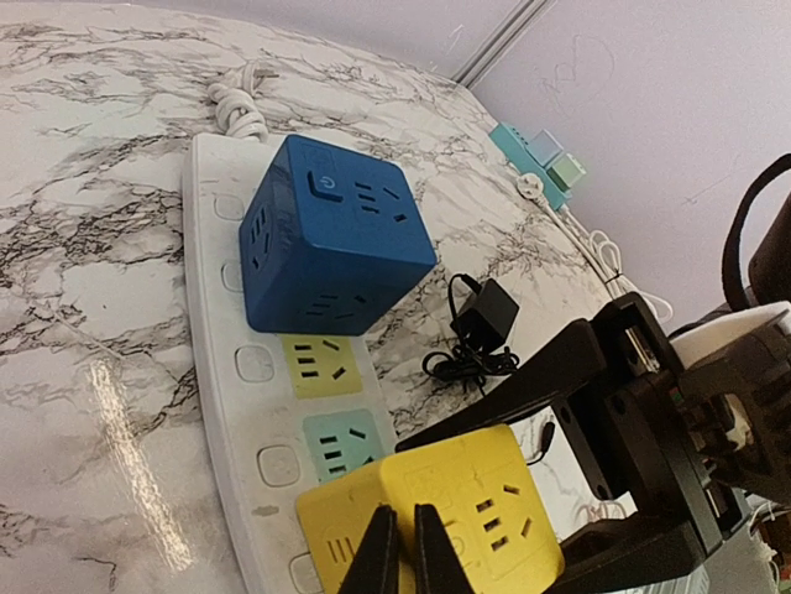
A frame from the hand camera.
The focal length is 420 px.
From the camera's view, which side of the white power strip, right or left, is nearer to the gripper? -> Right.
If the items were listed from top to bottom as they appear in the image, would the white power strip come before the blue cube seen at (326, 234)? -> No.
